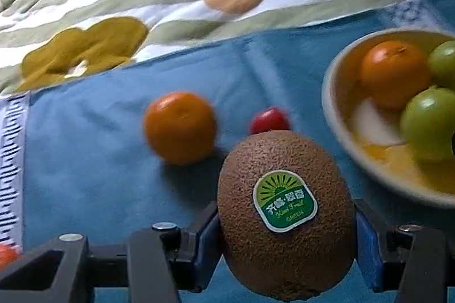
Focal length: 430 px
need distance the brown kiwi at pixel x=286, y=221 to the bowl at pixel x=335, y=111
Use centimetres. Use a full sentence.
The segment joining the brown kiwi at pixel x=286, y=221 and the bowl at pixel x=335, y=111 has a length of 20.4 centimetres.
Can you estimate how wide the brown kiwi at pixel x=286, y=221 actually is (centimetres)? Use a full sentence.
Measured across, the brown kiwi at pixel x=286, y=221 comes to 4.1 centimetres.
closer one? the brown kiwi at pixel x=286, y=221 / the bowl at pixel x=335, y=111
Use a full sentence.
From the camera's viewpoint, the closer of the brown kiwi at pixel x=286, y=221 and the bowl at pixel x=335, y=111 is the brown kiwi.
